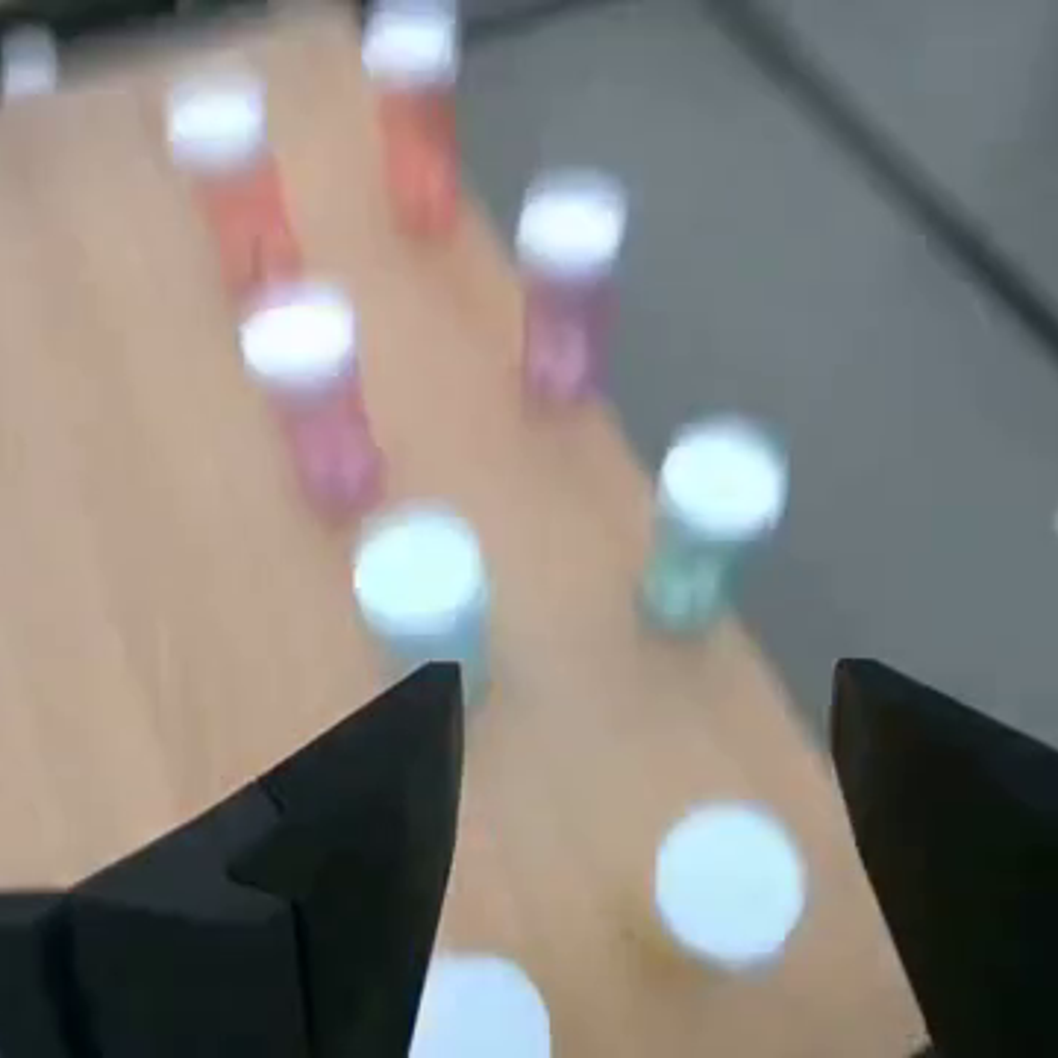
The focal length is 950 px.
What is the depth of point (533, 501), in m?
0.268
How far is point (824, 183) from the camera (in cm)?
173.9
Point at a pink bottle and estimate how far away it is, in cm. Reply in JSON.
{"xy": [298, 327], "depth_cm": 21.8}
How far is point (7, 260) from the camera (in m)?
0.302
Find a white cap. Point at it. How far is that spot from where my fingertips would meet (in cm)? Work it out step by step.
Where the fingertips would meet: at (645, 696), depth ≈ 10.9 cm
White cap: at (730, 868), depth ≈ 16.9 cm
Forward = object depth − fingertip depth = 16.9 − 10.9 = 6.0 cm
Right of the fingertips ≈ 2.1 cm
Down from the fingertips ≈ 4.1 cm
Total distance = √(forward² + right² + down²) = √(6.0² + 2.1² + 4.1²) = 7.6 cm
